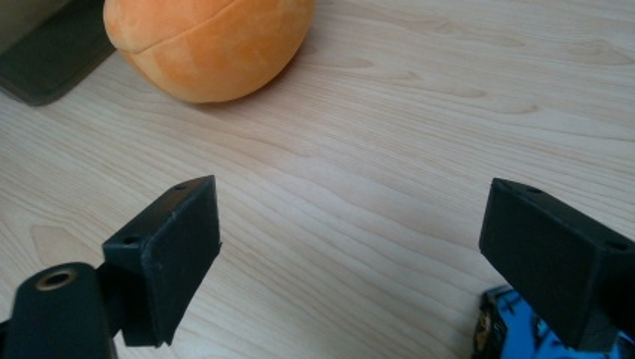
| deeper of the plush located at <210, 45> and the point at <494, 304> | the plush located at <210, 45> |
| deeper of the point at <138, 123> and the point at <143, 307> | the point at <138, 123> |
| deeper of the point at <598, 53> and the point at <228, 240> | the point at <598, 53> |
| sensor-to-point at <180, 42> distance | 18.2 cm |
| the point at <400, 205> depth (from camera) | 19.0 cm |
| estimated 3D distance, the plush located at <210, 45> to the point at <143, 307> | 16.0 cm |
